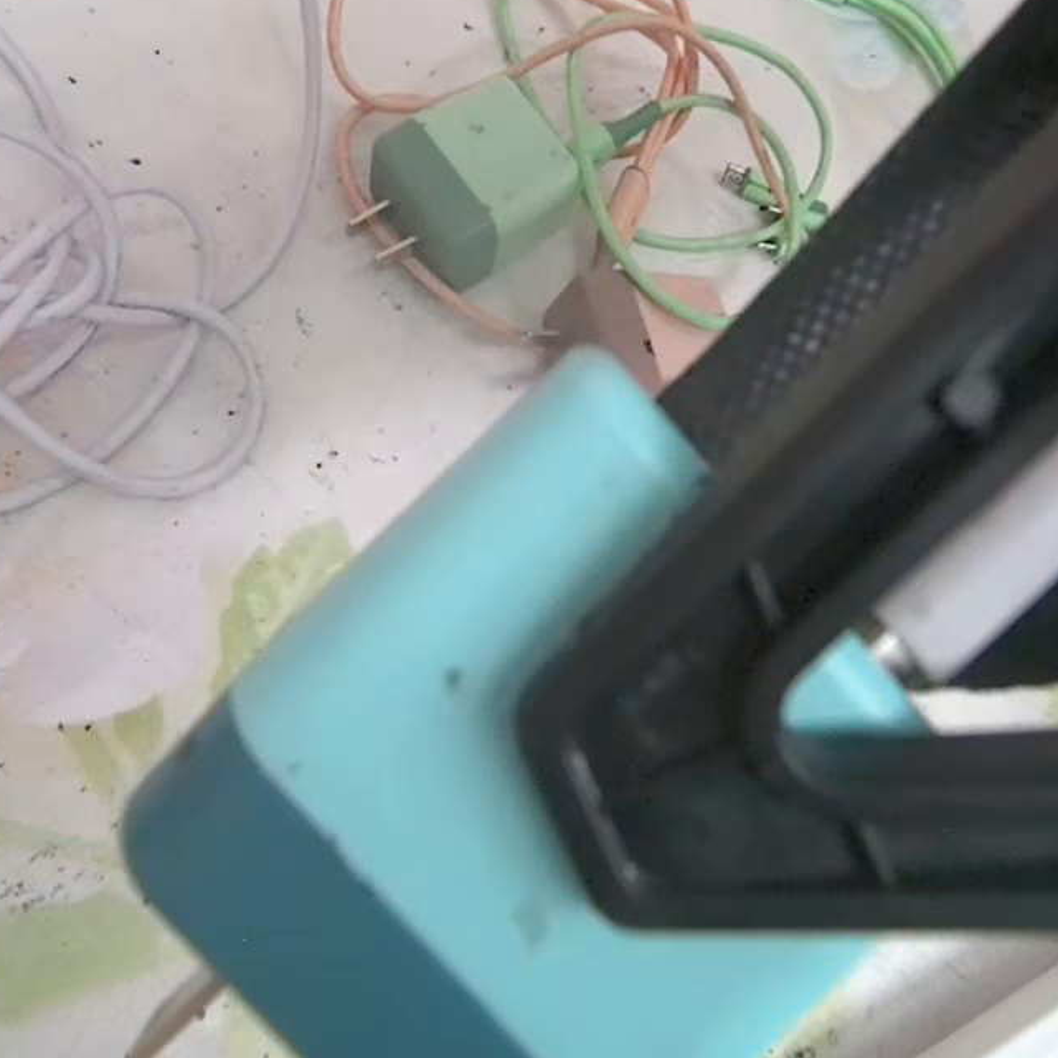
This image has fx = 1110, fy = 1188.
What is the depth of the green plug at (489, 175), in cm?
30.1
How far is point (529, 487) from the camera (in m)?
0.068
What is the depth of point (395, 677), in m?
0.067
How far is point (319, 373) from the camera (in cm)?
28.3
